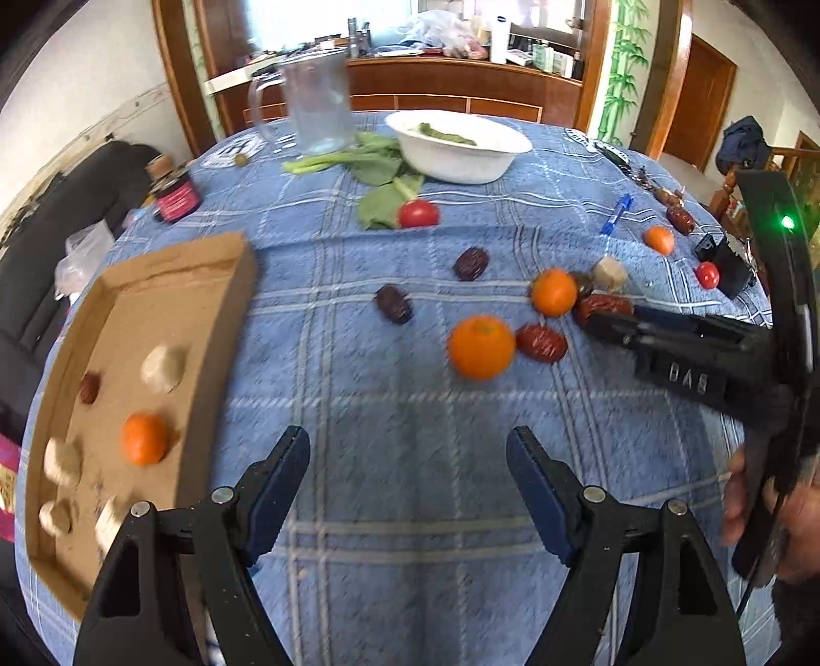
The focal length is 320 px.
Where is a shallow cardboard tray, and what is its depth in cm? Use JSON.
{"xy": [183, 297], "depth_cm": 21.5}
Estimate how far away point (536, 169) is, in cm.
31.6
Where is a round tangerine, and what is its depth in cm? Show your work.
Position in the image: (482, 343)
Opposite edges: (448, 347), (515, 347)
Size in pixels = 515 − 448 = 67 px
True size ≈ 3.6 cm
Distance = focal length × true size / size in pixels = 320 × 3.6 / 67 = 17.2 cm
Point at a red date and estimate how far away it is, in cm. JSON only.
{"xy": [545, 345], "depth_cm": 17.1}
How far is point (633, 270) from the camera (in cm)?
22.6
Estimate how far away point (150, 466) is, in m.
0.14
